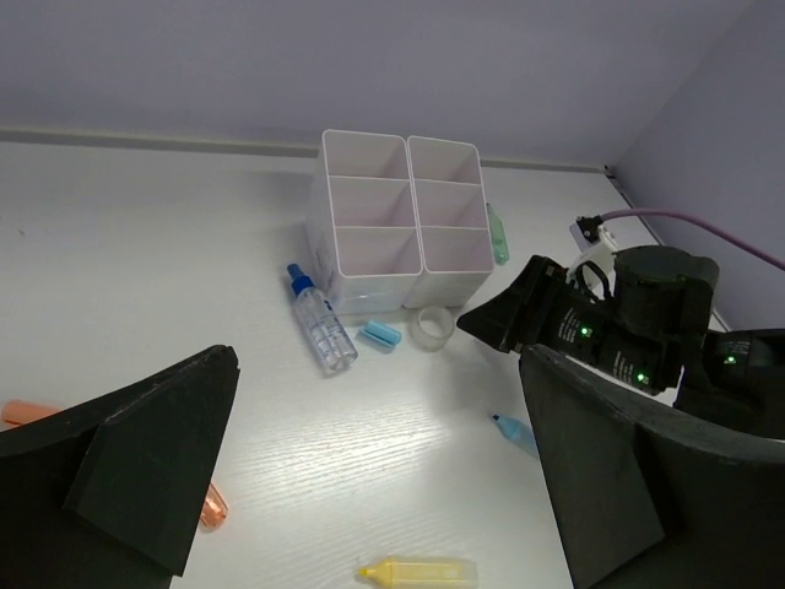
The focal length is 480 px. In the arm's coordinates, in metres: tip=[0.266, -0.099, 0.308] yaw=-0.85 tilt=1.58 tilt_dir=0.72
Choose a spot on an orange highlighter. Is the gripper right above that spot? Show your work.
Orange highlighter: pixel (17, 411)
Spot straight below the gripper: (269, 556)
Error right in the picture ~ -0.200 m
Error up in the picture ~ 0.080 m
Picture right, in the arm's axes = (cos(yaw), sin(yaw)) = (cos(-0.85), sin(-0.85)) = (0.660, -0.751)
Picture up, in the arm's axes = (-sin(yaw), cos(yaw)) = (0.751, 0.660)
Move = error right * picture right + error up * picture up = -0.200 * (0.660, -0.751) + 0.080 * (0.751, 0.660) = (-0.072, 0.203) m
Target = tip + move = (0.266, -0.099) + (-0.072, 0.203) = (0.194, 0.104) m
Length of the move = sqrt((-0.072)**2 + 0.203**2) = 0.215 m
Lined up (within 0.02 m)? 0.215 >= 0.02, so no
